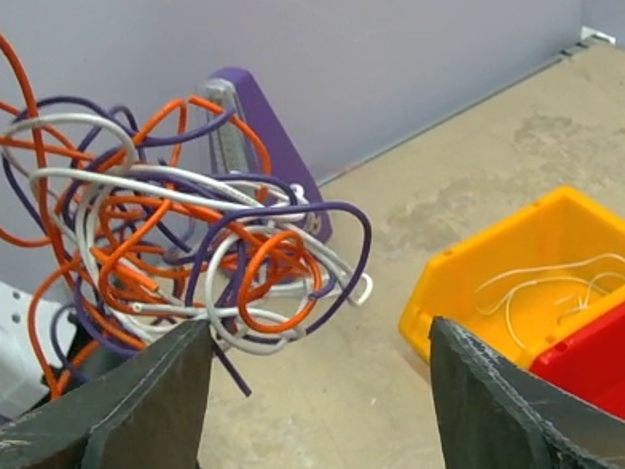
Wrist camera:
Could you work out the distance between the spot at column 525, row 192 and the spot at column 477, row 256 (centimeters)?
18.6 centimeters
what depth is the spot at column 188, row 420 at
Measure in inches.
5.0 inches
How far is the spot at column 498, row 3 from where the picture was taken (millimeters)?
820 millimeters
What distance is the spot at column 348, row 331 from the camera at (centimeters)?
56.3 centimeters
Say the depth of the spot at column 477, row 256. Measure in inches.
19.6 inches
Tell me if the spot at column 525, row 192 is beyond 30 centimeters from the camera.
yep
